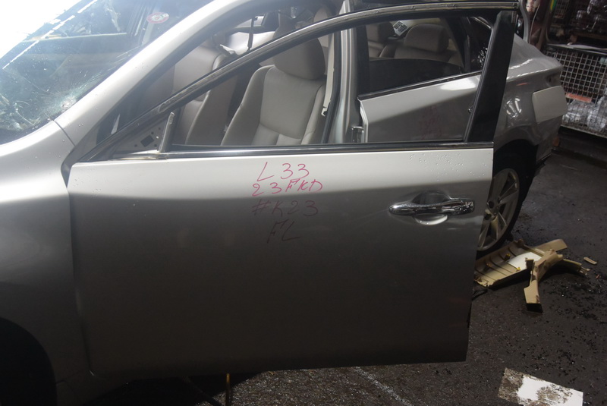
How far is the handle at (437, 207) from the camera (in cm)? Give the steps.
Edge pixels: (389, 208), (474, 206)
True size ~ 22.7 cm
Size in the image = sqrt((474 - 389)**2 + (208 - 206)**2) = 85 px
Focal length ~ 610 px
Depth = focal length * true size / size in the image = 610 * 22.7 / 85 = 162.9 cm
